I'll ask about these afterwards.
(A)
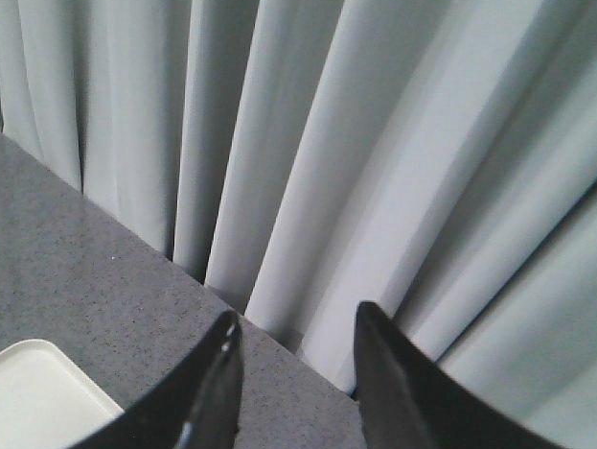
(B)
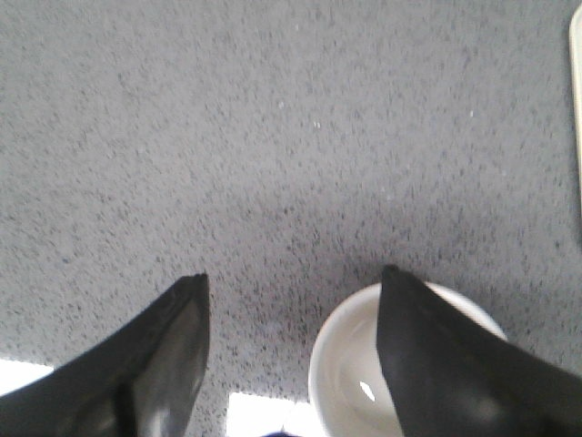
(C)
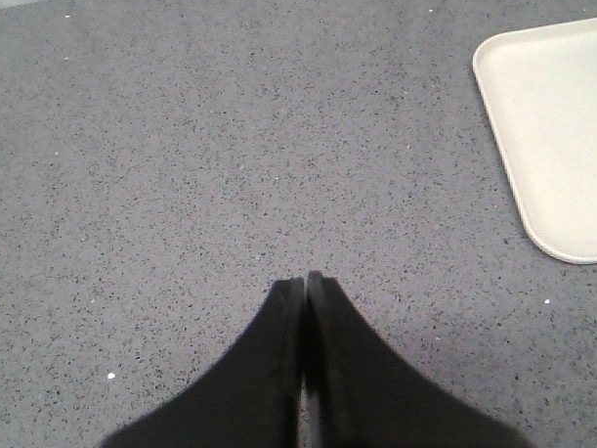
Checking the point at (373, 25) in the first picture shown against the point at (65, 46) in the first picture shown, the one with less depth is the point at (373, 25) in the first picture shown.
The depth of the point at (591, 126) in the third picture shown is 14.6 inches.
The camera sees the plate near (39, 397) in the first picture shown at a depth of 20.4 inches.
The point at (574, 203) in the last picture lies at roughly 13.6 inches from the camera.
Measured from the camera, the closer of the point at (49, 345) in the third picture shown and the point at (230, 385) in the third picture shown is the point at (230, 385) in the third picture shown.
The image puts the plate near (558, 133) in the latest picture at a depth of 14.7 inches.
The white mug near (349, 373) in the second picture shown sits 11.2 inches from the camera.
